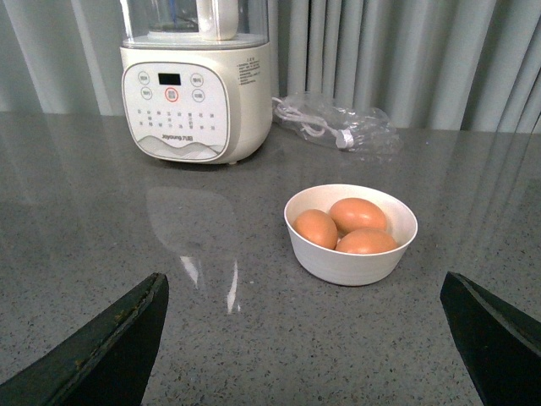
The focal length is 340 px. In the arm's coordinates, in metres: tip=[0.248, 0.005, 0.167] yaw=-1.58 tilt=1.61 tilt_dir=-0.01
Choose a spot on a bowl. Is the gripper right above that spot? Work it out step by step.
Bowl: pixel (341, 268)
Going straight down, the gripper lands: below the picture
Error right in the picture ≈ 0.045 m
Error up in the picture ≈ 0.140 m
Picture right, in the arm's axes = (cos(yaw), sin(yaw)) = (cos(-1.58), sin(-1.58)) = (-0.009, -1.000)
Picture up, in the arm's axes = (-sin(yaw), cos(yaw)) = (1.000, -0.009)
Move = error right * picture right + error up * picture up = 0.045 * (-0.009, -1.000) + 0.140 * (1.000, -0.009) = (0.140, -0.046) m
Goal = tip + move = (0.248, 0.005) + (0.140, -0.046) = (0.388, -0.041) m
Distance to move = sqrt(0.140^2 + (-0.046)^2) = 0.147 m
Lined up (within 0.02 m)? 0.147 >= 0.02, so no
